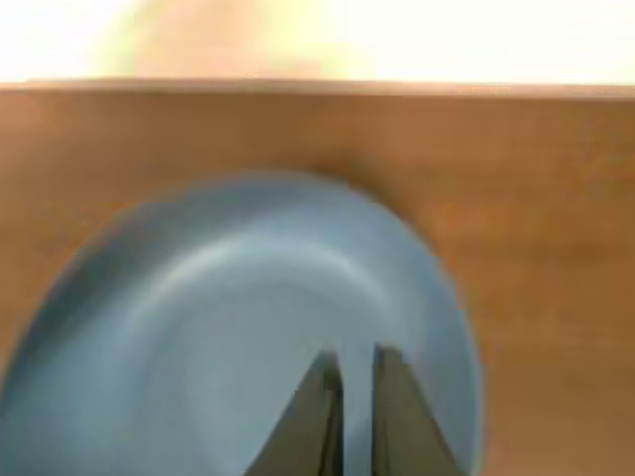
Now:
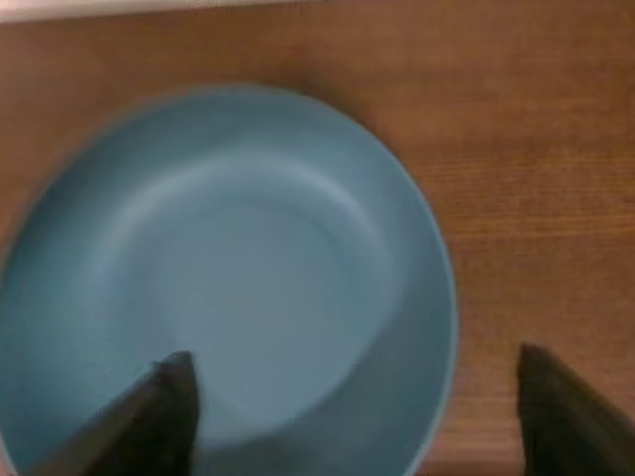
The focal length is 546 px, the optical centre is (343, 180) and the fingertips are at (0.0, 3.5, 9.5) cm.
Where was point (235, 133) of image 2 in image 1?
[276, 215]
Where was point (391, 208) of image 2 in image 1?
[418, 299]
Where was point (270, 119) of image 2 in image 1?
[312, 206]
